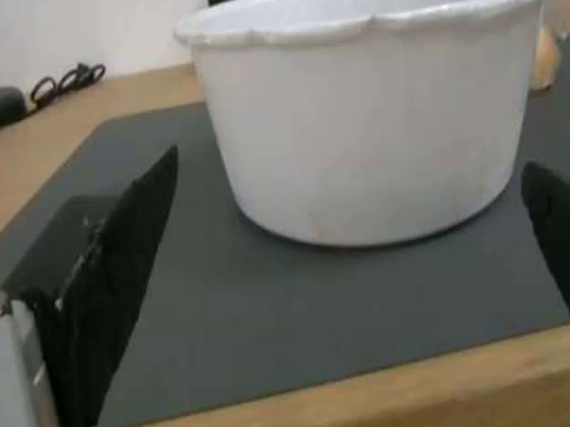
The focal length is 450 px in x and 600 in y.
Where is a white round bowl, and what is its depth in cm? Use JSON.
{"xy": [367, 94], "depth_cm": 19.5}
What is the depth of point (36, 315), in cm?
7.6
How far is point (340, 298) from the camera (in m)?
0.214
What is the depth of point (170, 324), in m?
0.216
